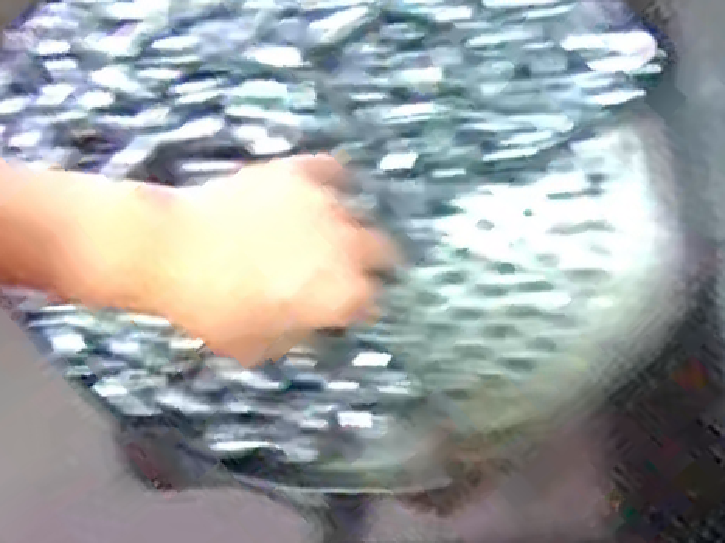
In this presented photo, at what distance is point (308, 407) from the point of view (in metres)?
0.503

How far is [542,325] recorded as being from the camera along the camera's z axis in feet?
1.852

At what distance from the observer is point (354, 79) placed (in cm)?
56.7

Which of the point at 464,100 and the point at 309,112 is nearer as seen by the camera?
the point at 309,112

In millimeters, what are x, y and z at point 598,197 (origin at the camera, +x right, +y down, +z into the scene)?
(131, -41, 619)

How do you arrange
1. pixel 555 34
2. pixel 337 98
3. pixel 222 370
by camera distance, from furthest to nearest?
pixel 555 34
pixel 337 98
pixel 222 370

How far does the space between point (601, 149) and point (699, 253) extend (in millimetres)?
88

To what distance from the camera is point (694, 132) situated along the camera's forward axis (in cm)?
61.7

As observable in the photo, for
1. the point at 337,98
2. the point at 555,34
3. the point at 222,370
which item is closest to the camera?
the point at 222,370

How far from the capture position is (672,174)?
0.609 meters

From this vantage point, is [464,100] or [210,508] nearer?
[210,508]

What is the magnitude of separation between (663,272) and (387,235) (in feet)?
0.472

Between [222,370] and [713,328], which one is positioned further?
[713,328]

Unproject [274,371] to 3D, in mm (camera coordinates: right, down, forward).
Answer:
(-43, 48, 499)

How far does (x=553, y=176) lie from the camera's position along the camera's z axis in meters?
0.619

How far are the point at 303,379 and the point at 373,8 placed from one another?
8.36 inches

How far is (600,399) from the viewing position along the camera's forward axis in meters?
0.542

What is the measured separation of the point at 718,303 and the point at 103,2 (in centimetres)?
36.4

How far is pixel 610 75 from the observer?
2.069ft

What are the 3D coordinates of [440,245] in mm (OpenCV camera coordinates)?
(42, -14, 596)

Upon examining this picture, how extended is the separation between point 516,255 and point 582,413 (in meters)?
0.107

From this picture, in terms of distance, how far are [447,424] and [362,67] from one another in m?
0.201

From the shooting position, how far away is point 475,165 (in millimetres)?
604
